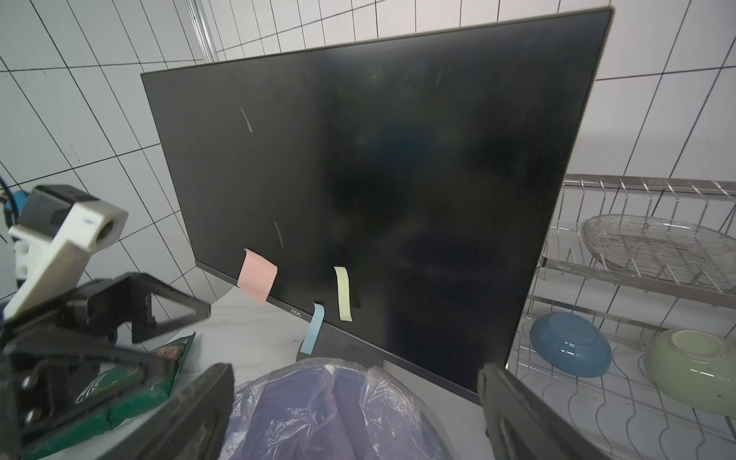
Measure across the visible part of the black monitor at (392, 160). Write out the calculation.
Real span ≈ 36.0 cm
Edge pixels: (376, 40), (423, 376)
Apparent span = √((423 − 376)² + (376 − 40)²) = 339 px
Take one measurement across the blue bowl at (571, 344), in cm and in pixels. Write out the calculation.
Real span ≈ 9.9 cm
Edge pixels: (559, 369), (583, 318)
Apparent span = √((583 − 559)² + (369 − 318)²) = 56 px
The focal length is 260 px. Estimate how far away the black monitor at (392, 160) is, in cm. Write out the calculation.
Depth = focal length × real span ÷ apparent span = 260 × 36.0 ÷ 339 = 27.6 cm
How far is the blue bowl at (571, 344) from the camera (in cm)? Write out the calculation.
Depth = focal length × real span ÷ apparent span = 260 × 9.9 ÷ 56 = 46.0 cm
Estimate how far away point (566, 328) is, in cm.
46.1
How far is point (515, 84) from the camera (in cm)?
18.8
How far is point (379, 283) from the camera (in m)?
0.323
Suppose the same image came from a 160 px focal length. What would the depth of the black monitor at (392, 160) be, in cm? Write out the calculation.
Depth = focal length × real span ÷ apparent span = 160 × 36.0 ÷ 339 = 17.0 cm
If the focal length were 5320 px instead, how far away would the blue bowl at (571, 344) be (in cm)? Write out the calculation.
Depth = focal length × real span ÷ apparent span = 5320 × 9.9 ÷ 56 = 940.5 cm
